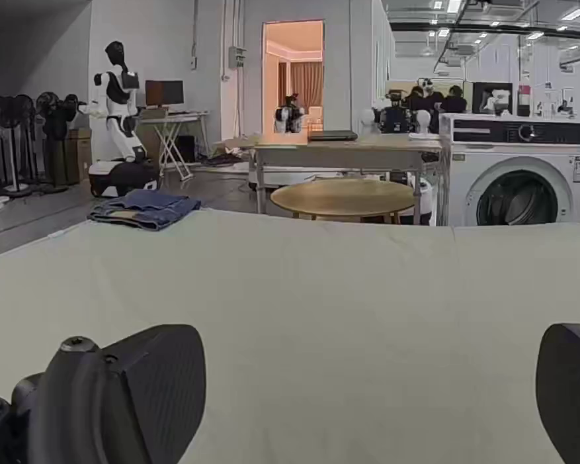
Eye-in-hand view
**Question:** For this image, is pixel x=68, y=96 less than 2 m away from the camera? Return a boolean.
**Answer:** False

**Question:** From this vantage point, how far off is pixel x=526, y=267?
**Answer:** Around 0.66 m

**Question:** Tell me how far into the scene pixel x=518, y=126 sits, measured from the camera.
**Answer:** Around 1.17 m

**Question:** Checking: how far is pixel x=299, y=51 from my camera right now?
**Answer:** Around 6.34 m

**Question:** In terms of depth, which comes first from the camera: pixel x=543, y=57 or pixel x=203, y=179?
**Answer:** Pixel x=203, y=179

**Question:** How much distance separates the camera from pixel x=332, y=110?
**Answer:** Around 6.08 m

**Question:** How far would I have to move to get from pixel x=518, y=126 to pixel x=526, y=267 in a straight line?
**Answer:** Around 0.78 m

